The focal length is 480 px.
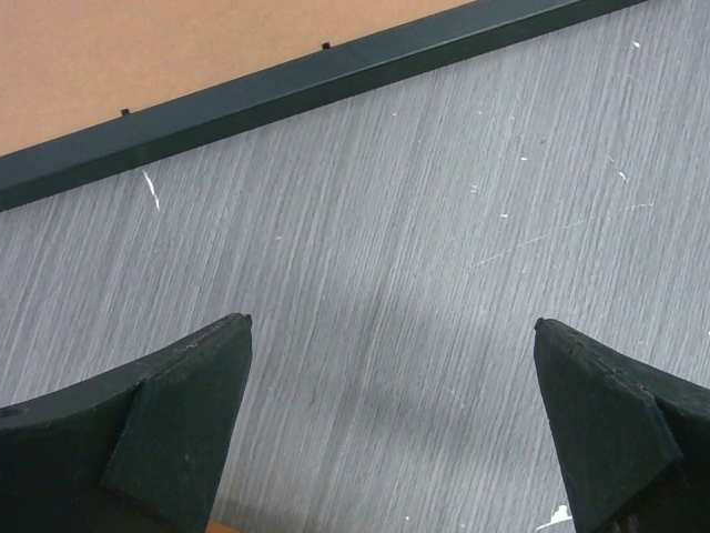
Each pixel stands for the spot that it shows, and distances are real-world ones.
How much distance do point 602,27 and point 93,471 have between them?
313 mm

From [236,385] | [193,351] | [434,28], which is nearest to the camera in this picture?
[193,351]

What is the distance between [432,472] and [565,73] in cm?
23.7

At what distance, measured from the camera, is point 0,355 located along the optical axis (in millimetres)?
290

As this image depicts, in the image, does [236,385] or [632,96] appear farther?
[632,96]

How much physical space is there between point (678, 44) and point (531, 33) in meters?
0.09

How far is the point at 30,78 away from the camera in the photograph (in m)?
0.28

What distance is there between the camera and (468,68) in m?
0.27

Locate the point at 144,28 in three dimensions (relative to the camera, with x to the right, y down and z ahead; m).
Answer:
(-0.114, -0.131, 0.273)

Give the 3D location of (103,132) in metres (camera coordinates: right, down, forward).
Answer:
(-0.132, -0.071, 0.266)

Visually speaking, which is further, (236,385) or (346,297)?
(346,297)

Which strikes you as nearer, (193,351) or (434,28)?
(193,351)

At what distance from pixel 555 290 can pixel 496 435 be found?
87 mm

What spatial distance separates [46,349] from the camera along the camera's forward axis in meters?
0.29

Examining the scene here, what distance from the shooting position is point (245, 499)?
26.9cm

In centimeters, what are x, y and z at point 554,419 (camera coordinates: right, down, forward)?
(5.5, 4.2, 12.6)

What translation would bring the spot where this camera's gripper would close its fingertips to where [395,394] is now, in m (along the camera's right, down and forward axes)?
(0.011, 0.052, 0.115)

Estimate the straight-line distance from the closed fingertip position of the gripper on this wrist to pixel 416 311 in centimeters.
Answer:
11.9

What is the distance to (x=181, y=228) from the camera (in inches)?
11.17

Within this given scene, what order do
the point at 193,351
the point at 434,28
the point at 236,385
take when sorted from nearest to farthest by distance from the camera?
the point at 193,351 < the point at 236,385 < the point at 434,28

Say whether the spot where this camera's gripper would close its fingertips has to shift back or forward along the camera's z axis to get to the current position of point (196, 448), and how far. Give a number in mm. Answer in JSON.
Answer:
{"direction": "back", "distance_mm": 36}

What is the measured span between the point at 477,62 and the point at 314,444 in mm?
235

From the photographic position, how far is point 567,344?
116 mm

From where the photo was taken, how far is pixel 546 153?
263 mm

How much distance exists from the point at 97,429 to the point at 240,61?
0.23 meters

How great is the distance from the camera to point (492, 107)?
0.27 meters

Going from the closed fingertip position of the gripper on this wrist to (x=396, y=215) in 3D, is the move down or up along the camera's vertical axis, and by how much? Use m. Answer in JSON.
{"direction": "up", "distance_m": 0.047}
